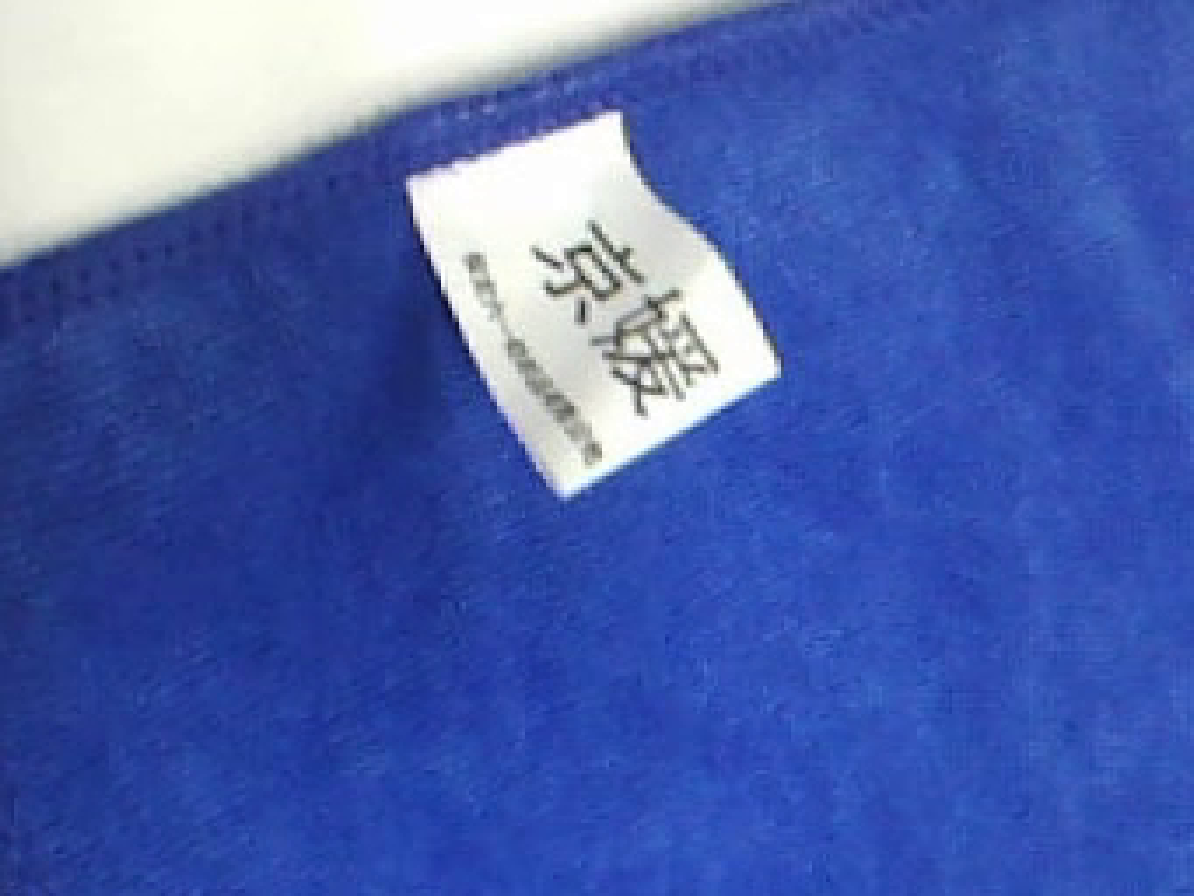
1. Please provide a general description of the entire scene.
The photograph shows a close view of a soft blue fabric with a stitched edge, which fills most of the frame. A white label printed with dark Chinese characters is attached near that edge. A plain, pale area is visible in the upper left corner.
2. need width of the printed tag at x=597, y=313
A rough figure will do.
25 mm.
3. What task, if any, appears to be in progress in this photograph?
No definite task is evident, although the camera is held close to a labelled piece of fabric, possibly to inspect or handle it.
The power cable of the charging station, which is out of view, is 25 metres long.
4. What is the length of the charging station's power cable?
The power cable of the charging station is 25 metres long.
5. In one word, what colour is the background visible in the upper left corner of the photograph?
White
